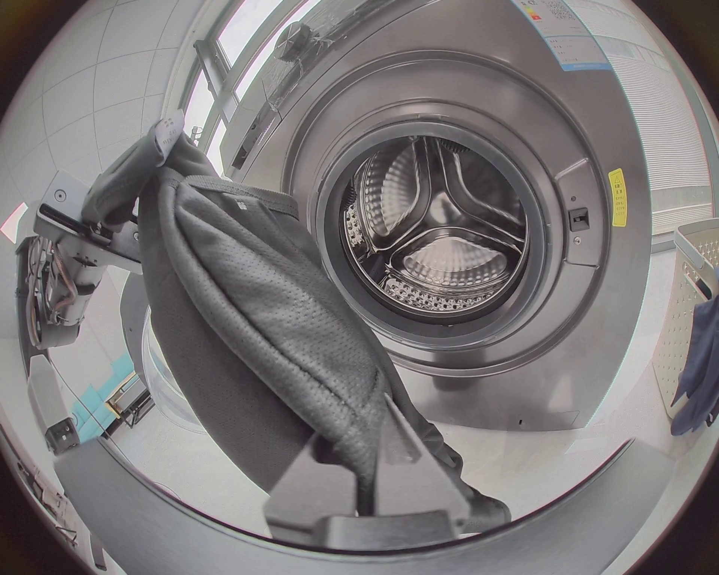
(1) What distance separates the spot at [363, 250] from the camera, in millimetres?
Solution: 622
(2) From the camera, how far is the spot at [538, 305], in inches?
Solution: 7.2
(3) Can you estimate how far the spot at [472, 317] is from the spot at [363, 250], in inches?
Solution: 16.0
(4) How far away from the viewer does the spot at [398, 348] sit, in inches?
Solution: 14.2
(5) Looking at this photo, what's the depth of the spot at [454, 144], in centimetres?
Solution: 15.9
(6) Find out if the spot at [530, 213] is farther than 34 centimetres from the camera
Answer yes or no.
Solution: No
